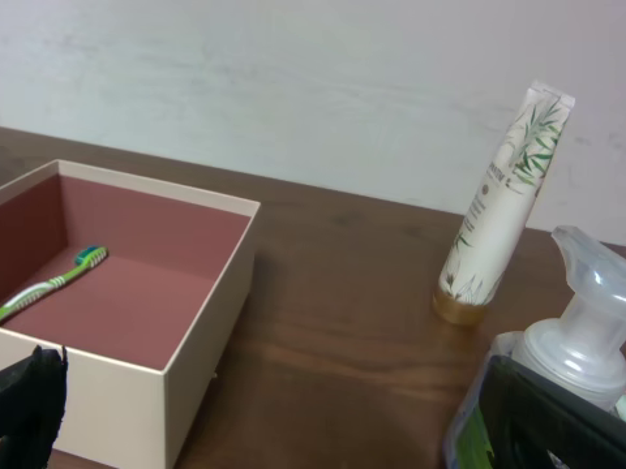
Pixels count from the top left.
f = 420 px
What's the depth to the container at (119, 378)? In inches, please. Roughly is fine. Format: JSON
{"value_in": 8}
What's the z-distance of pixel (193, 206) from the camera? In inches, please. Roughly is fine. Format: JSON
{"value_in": 14}
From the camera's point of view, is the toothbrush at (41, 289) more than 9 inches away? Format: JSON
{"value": true}
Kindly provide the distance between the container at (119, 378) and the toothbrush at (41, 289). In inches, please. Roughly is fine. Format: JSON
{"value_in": 8}
